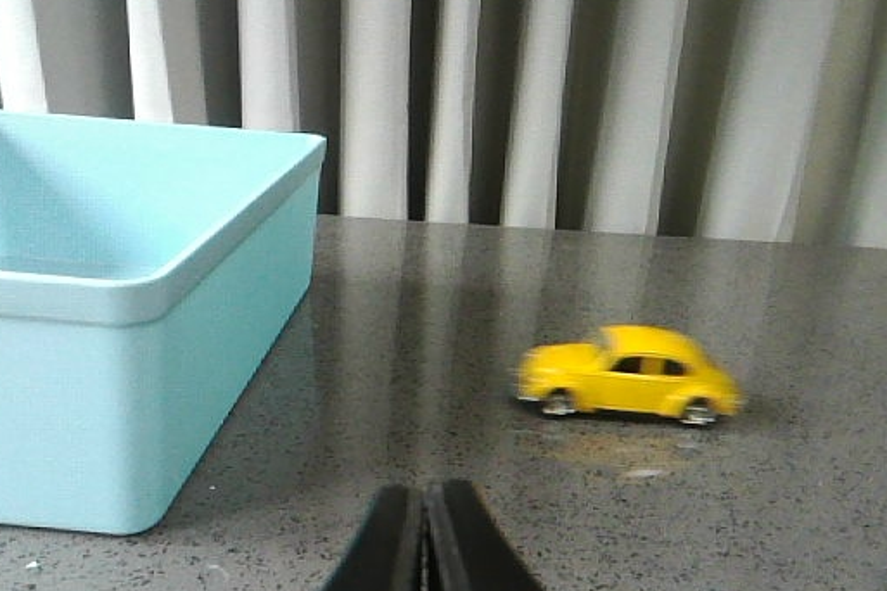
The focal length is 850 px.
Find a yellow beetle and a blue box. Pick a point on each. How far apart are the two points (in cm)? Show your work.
Yellow beetle: at (638, 368), depth ≈ 42.5 cm
Blue box: at (61, 339), depth ≈ 28.0 cm
Offset across the image ≈ 22.4 cm
Depth offset = 42.5 - 28.0 = 14.5 cm
Straight-line distance = √(offset across the image² + depth offset²) = √(22.4² + 14.5²) = 26.7 cm
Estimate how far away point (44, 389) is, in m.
0.288
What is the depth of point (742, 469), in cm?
39.3
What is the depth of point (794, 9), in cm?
70.0
